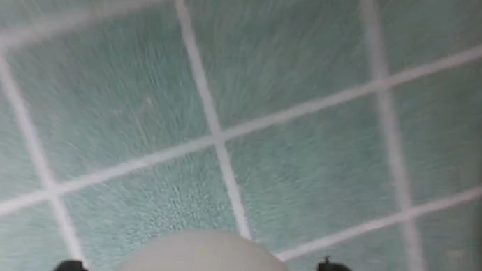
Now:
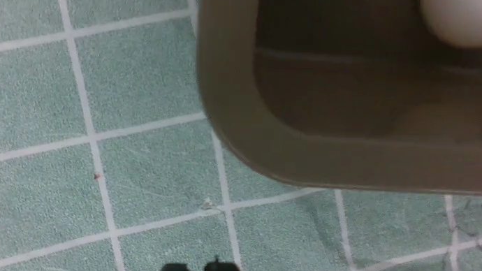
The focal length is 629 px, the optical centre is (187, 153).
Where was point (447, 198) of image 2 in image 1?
out of view
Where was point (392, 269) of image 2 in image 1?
out of view
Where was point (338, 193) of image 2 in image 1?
out of view
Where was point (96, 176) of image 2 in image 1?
out of view
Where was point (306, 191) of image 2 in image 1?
out of view
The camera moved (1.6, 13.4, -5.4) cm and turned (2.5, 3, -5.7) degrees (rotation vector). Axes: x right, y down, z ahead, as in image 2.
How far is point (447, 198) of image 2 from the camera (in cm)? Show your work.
In image 1: out of view, so can't triangulate
Estimated depth ≈ 27.1 cm
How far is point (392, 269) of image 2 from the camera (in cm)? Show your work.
In image 1: out of view, so can't triangulate
Estimated depth ≈ 27.2 cm
